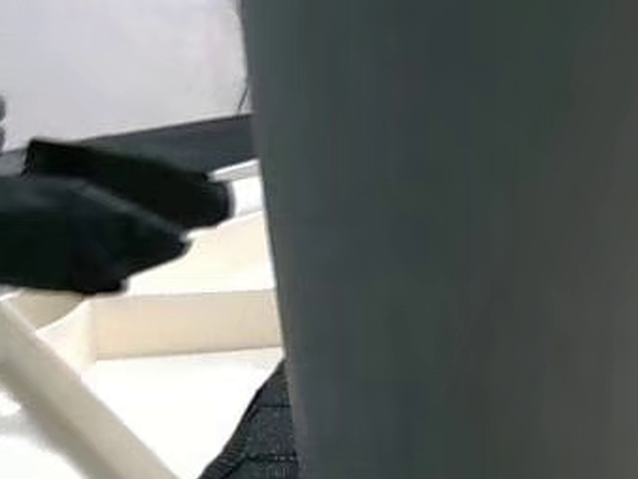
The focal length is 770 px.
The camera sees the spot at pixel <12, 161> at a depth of 10 inches.
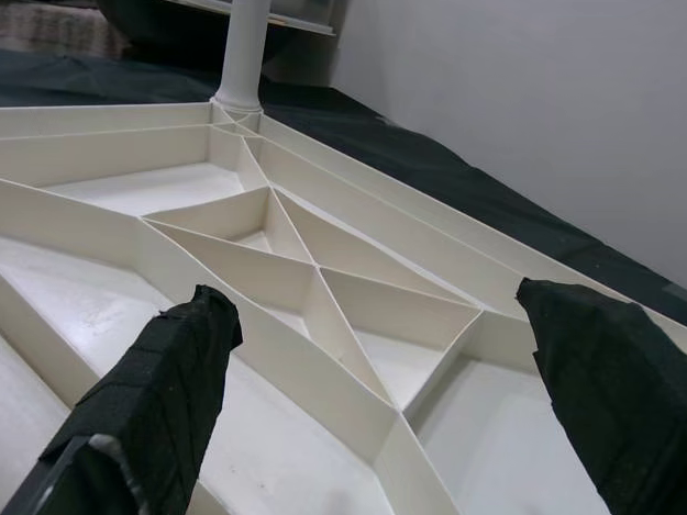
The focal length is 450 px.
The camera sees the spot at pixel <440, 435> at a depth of 8 inches.
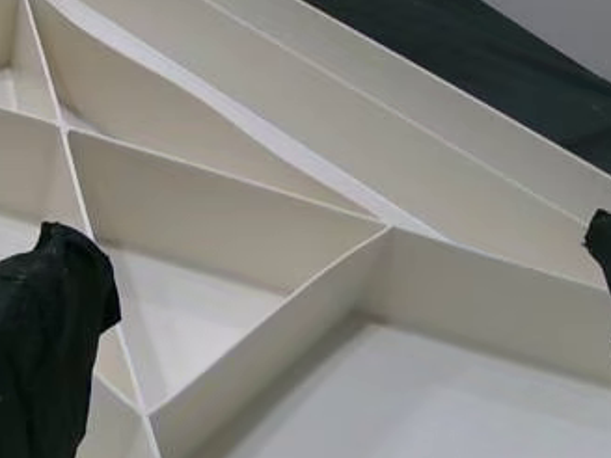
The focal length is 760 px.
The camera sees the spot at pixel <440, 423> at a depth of 9 inches.
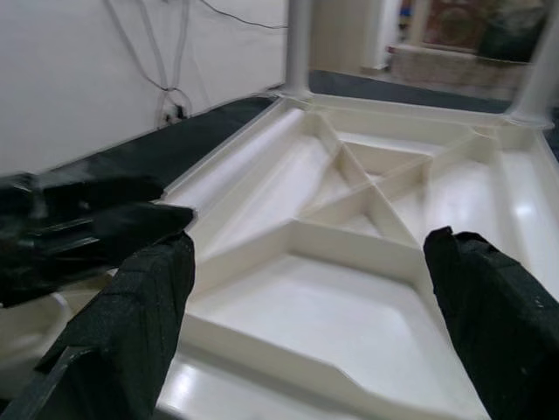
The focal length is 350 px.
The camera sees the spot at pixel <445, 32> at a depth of 36 inches.
